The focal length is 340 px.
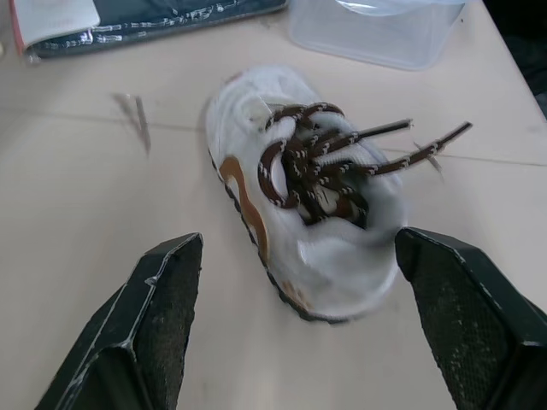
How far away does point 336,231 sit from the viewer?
0.12 metres

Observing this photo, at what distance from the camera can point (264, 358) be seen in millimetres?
146

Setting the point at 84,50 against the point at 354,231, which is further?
the point at 84,50

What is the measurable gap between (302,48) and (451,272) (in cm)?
26.1

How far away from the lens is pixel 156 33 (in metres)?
0.26

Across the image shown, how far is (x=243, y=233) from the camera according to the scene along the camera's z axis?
0.592ft

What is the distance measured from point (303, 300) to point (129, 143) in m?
0.16

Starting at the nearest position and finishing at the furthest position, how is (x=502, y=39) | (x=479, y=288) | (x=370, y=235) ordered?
(x=479, y=288) → (x=370, y=235) → (x=502, y=39)

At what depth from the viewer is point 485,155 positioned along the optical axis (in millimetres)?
219

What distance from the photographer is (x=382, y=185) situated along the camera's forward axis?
0.12 metres

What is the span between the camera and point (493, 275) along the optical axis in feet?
0.22

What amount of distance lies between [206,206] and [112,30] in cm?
16.5

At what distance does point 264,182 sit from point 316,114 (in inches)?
1.62

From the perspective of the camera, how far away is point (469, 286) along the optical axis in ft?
0.22

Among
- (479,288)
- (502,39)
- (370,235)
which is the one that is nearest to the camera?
(479,288)

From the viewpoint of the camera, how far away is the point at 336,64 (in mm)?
277

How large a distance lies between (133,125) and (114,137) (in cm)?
1.5

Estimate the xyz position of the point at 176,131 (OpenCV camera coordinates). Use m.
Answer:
(-0.066, -0.052, 0.225)

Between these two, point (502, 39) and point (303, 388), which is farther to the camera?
point (502, 39)

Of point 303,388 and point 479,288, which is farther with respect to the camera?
point 303,388

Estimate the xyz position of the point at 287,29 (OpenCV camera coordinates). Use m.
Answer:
(0.012, -0.159, 0.293)

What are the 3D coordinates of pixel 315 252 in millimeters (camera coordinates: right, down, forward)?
(14, 15, 114)

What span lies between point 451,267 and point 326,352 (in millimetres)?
88
